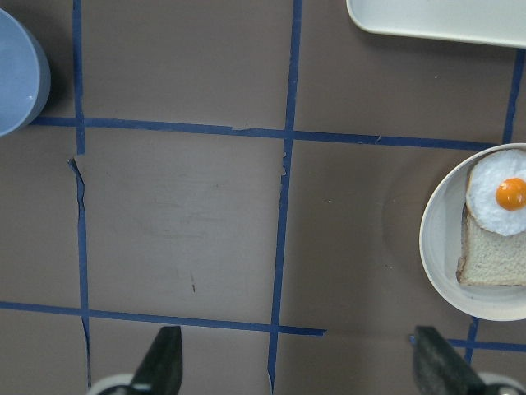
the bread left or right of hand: right
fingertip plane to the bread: 274 mm
